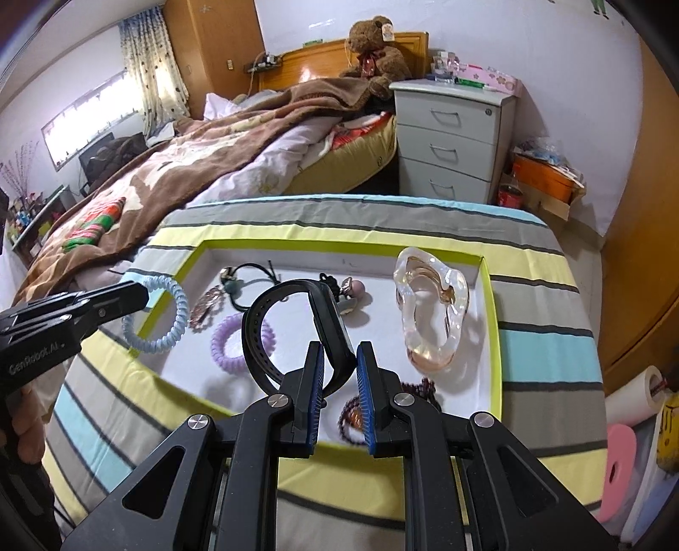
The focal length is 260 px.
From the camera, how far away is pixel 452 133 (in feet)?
2.32

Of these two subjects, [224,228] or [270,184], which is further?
[270,184]

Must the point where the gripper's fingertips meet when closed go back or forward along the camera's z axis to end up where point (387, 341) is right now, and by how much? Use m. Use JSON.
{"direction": "forward", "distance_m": 0.055}

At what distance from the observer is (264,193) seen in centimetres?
60.0

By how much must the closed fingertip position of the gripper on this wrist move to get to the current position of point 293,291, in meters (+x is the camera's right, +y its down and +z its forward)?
(-0.024, -0.033, 0.006)

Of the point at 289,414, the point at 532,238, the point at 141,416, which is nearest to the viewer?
the point at 289,414

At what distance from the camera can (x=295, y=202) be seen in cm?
33.2

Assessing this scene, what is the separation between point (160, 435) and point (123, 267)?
45.4 cm

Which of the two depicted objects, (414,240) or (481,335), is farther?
(414,240)

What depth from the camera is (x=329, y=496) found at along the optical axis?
0.393ft

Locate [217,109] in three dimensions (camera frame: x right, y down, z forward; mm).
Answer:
(-870, -1271, 1430)

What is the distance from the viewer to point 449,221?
0.27 meters

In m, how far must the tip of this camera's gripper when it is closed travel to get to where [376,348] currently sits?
0.06

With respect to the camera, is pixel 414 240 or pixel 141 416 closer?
pixel 141 416

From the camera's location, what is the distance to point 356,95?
2.811ft

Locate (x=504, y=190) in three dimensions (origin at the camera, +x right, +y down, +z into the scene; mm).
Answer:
(632, -358, 797)

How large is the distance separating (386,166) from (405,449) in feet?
3.63

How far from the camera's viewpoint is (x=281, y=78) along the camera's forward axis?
1457mm

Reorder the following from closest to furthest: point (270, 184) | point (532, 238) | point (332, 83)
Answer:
1. point (532, 238)
2. point (270, 184)
3. point (332, 83)

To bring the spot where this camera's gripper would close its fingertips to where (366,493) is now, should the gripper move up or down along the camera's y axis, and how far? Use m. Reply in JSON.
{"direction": "down", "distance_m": 0.088}

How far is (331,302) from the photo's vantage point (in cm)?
12.4

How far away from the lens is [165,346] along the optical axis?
0.446 ft

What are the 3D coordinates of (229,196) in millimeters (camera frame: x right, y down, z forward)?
(-247, -203, 540)

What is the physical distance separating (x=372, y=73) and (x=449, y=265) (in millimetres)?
1060

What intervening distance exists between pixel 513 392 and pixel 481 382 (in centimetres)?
2.9

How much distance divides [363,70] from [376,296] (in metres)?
1.13

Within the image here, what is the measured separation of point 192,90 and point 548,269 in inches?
107.23
